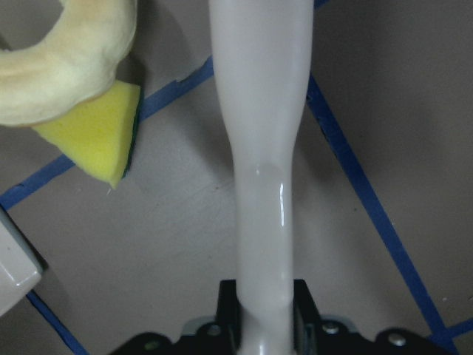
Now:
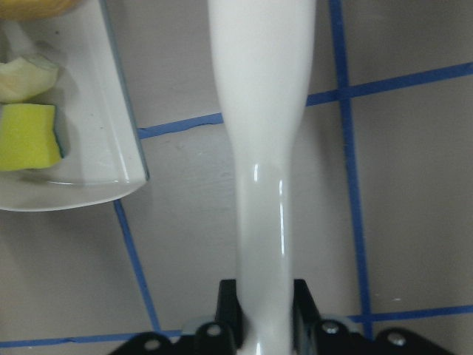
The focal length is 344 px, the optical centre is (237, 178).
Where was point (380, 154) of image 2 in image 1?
[366, 97]
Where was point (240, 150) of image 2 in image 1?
moved
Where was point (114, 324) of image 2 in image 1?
out of view
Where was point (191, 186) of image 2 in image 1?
[120, 240]
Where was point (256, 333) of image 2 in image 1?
moved
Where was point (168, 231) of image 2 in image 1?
[115, 310]
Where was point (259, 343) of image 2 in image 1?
moved
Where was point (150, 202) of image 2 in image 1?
[75, 280]
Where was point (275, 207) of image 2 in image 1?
moved
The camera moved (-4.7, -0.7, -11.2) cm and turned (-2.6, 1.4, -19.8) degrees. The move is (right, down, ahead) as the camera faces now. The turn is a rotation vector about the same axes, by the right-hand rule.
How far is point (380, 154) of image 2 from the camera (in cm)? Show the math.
Match in image 1: (366, 97)
Lens distortion: small
Corrected for the turn = (366, 97) rotated by (2.6, -1.4, 19.8) degrees = (380, 129)
Shift in y = 129 - 154 = -25 px
Pixels from centre = 129 - 178 = -49 px
Depth = (focal length * move down - pixels from centre * move ahead) / shift = (344 * (-0.7) - (-49) * (-11.2)) / (-25) = (-240.8 - 548.8) / (-25) = -789.6 / (-25) = 31.6 cm
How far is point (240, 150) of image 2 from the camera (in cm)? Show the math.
Match in image 1: it moved, so can't triangulate
Depth ~ 13.9 cm
